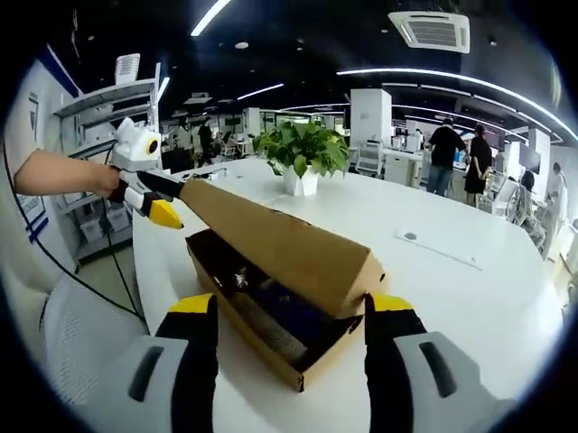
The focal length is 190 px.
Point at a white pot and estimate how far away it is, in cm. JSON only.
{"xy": [305, 185], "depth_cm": 74.5}
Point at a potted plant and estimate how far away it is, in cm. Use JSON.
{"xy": [302, 151], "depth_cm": 65.2}
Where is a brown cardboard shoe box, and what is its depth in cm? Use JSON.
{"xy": [237, 229], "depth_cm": 14.7}
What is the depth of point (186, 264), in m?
0.37
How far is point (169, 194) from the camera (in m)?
0.28
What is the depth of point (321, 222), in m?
0.55
